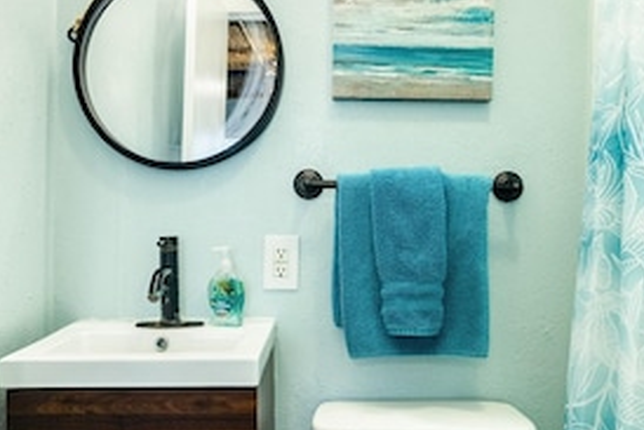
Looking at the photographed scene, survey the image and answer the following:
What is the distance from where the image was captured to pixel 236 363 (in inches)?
47.7

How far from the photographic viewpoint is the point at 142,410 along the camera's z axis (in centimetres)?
120

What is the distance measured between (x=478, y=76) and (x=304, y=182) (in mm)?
476

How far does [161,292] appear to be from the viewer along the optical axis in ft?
5.04

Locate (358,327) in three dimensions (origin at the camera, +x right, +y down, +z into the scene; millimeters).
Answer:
(80, 249, 1519)

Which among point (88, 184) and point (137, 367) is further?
point (88, 184)

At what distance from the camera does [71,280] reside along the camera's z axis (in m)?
1.62

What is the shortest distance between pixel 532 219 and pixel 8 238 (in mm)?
1168

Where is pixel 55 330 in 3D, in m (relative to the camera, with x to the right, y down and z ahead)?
(-0.64, 0.27, 1.63)

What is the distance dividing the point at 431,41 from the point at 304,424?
0.95m

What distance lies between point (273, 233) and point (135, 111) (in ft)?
1.44

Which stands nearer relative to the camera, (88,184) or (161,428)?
(161,428)

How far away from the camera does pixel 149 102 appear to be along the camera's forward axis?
5.25ft

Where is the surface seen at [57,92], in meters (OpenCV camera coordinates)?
(-0.63, -0.29, 1.60)

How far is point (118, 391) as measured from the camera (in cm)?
120

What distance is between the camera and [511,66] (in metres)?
1.59

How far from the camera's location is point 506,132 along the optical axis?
1599mm

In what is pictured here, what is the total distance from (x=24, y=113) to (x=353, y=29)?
0.76 meters

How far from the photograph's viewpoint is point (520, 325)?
162cm

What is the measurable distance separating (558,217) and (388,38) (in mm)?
581

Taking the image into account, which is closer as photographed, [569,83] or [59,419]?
[59,419]
